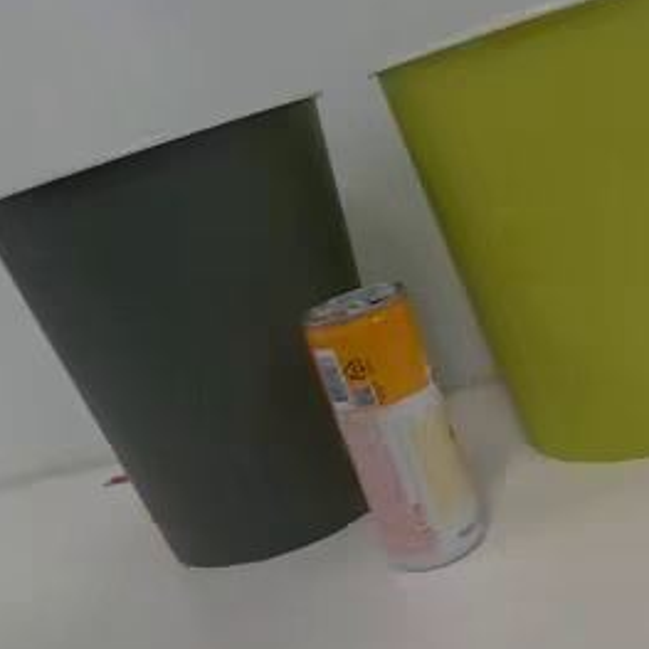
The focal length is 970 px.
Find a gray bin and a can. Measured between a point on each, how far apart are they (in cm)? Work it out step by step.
Gray bin: at (198, 336), depth ≈ 48.9 cm
Can: at (398, 428), depth ≈ 44.7 cm
Offset in the image plane ≈ 11.4 cm
Depth offset = 48.9 - 44.7 = 4.2 cm
Straight-line distance = sqrt(offset in the image plane^2 + depth offset^2) = sqrt(11.4^2 + 4.2^2) = 12.1 cm
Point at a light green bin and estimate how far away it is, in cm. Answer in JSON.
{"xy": [608, 235], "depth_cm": 46.5}
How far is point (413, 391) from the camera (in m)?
0.447
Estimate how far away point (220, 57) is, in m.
0.650
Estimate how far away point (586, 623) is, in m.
0.395
